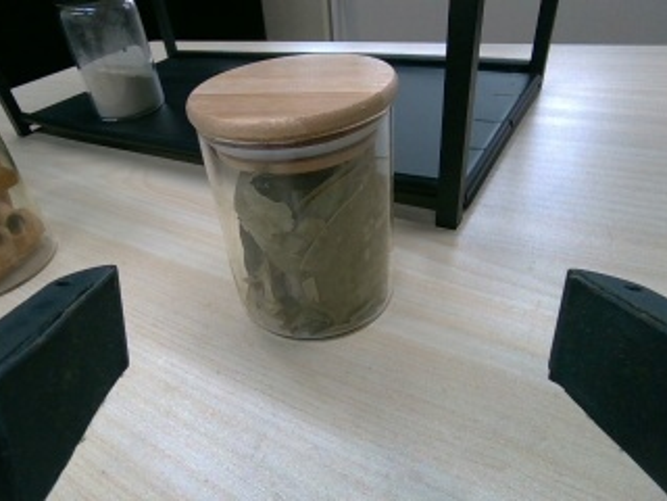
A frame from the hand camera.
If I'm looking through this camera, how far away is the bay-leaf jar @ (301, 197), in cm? The bay-leaf jar @ (301, 197) sits about 13.9 cm away.
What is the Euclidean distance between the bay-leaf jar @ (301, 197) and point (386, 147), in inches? Best guess: 1.4 in.
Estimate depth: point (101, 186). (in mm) I'd estimate 295 mm.
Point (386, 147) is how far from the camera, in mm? It's about 152 mm away.
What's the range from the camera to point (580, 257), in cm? Point (580, 257) sits about 20.4 cm away.
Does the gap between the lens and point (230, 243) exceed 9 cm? Yes
